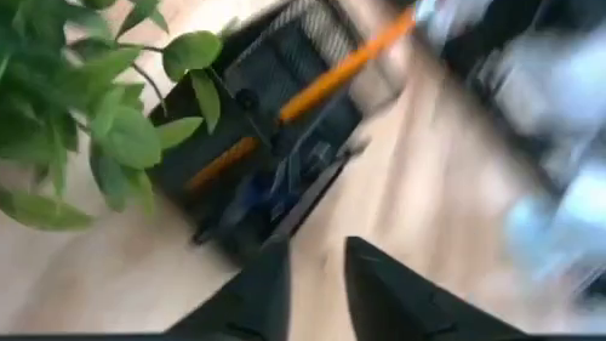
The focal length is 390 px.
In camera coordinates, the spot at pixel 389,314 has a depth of 0.07 meters.
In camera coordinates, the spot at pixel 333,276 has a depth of 0.29 meters.
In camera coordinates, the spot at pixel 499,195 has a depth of 0.49 meters.
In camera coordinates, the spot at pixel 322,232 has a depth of 0.29 meters.
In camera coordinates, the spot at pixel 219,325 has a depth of 0.06 meters.
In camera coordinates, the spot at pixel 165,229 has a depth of 0.22 meters.
